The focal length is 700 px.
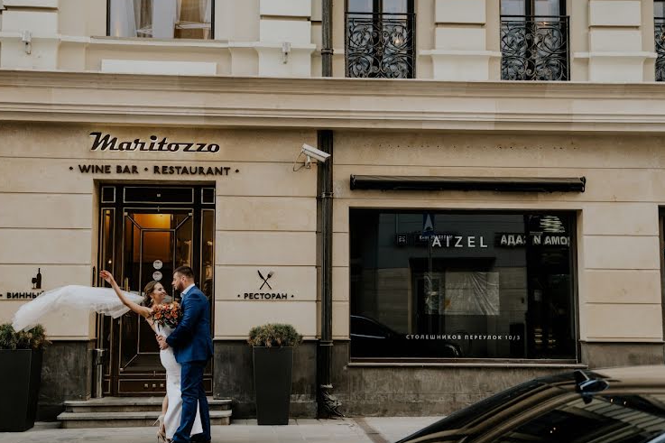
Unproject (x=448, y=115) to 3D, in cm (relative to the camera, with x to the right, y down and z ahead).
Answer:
(169, -154, 1033)

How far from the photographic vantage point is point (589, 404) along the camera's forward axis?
2808mm

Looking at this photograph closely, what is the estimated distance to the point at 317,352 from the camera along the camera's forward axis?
10090 mm

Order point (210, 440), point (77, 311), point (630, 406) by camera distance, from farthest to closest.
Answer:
point (77, 311)
point (210, 440)
point (630, 406)

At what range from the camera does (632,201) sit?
1064 cm

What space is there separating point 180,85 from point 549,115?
5.36 metres

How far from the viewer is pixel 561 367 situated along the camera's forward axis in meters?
10.3

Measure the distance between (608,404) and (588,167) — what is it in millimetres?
8547

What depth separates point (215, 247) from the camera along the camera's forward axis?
10.2 m

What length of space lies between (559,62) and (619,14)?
1070 millimetres

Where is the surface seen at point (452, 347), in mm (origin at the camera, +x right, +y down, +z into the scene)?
(1791, 1888, 10565)

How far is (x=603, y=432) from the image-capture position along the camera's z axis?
257 cm

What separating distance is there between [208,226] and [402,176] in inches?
117

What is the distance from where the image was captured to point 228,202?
10180 mm

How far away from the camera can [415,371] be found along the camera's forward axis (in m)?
10.3

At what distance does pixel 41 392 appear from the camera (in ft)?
31.6

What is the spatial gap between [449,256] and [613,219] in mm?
2450

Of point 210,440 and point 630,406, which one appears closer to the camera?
point 630,406

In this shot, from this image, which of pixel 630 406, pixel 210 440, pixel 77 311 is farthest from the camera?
pixel 77 311

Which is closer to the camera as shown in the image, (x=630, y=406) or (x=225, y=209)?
(x=630, y=406)

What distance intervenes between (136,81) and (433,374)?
6.00 meters

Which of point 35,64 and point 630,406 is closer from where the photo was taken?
point 630,406

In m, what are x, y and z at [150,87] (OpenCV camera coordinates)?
(-2.58, -1.90, 9.94)
